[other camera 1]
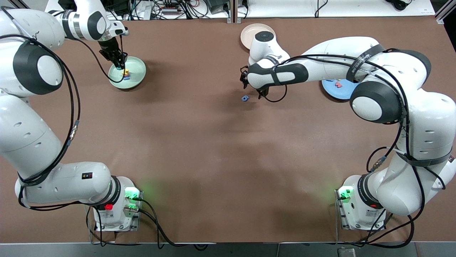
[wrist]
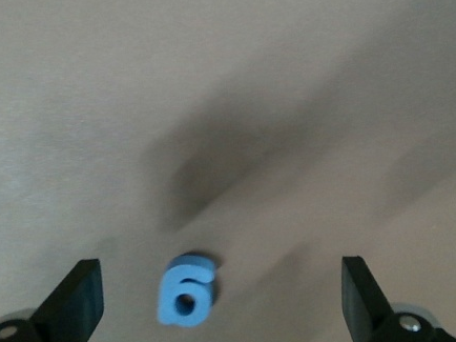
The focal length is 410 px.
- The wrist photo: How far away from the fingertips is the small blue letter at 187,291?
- Roughly 0.033 m.
